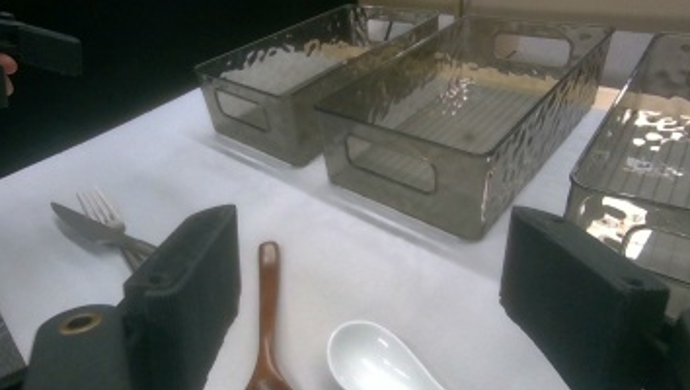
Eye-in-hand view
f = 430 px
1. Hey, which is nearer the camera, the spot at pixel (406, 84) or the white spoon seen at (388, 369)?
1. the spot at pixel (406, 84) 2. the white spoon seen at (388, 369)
2
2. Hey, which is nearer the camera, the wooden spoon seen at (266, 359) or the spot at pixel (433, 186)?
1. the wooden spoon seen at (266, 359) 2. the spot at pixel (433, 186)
1
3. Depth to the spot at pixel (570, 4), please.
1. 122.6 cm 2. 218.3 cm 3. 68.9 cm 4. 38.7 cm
3
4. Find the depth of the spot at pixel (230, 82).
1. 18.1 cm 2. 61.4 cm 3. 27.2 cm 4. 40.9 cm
4
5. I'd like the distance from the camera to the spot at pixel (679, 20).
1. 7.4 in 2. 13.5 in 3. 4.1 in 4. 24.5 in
4
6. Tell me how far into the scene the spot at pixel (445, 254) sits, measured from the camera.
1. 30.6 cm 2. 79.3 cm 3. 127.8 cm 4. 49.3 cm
1
